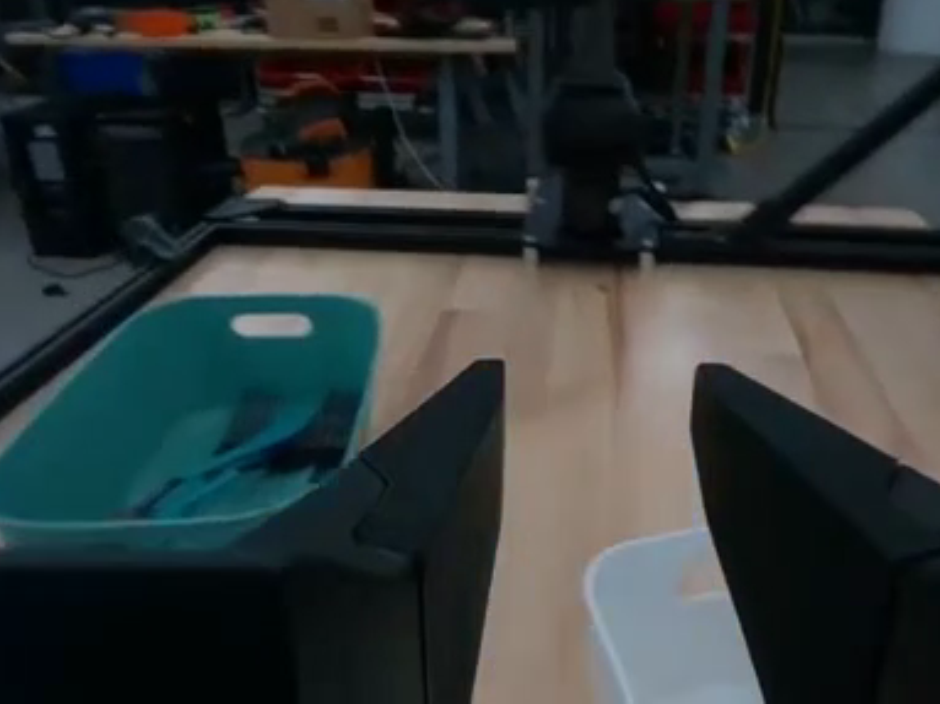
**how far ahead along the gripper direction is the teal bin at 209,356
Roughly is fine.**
14 inches

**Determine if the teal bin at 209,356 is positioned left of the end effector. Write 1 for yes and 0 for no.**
1

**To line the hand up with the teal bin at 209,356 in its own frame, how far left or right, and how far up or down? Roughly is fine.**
left: 8 inches, down: 6 inches

